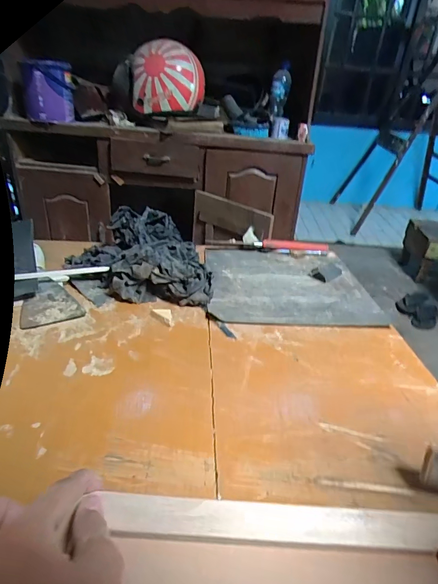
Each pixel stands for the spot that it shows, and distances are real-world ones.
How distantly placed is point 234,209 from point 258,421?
2.994 feet

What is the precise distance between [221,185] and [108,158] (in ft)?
1.201

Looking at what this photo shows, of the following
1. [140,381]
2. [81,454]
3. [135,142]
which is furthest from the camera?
[135,142]

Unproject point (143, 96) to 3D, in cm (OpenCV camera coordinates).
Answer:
(-23.4, -60.5, 116.6)

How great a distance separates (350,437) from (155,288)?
0.297m

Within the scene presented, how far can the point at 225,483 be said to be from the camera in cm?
29.1

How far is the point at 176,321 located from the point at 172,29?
1042 millimetres

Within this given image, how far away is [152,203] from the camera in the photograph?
1.307 metres

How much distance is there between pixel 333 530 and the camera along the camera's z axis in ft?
0.829

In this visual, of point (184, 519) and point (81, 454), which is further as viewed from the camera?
point (81, 454)

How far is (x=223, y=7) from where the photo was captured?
1.034 meters

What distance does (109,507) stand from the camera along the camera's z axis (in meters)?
0.253

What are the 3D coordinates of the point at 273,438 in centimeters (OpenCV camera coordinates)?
(4.8, 12.8, 33.1)

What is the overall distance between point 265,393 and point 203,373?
0.067 meters

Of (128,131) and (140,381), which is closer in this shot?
(140,381)

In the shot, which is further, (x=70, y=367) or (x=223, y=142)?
(x=223, y=142)

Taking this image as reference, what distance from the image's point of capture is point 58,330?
17.08 inches

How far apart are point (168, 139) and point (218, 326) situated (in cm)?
86.9

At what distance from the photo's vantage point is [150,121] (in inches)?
46.50

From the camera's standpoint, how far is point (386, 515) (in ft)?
0.867

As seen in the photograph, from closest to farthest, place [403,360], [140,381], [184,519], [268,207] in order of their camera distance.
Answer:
[184,519], [140,381], [403,360], [268,207]

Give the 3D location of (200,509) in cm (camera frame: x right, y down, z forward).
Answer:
(-1.2, 14.8, 25.6)

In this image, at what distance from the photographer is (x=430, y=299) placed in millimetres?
2164
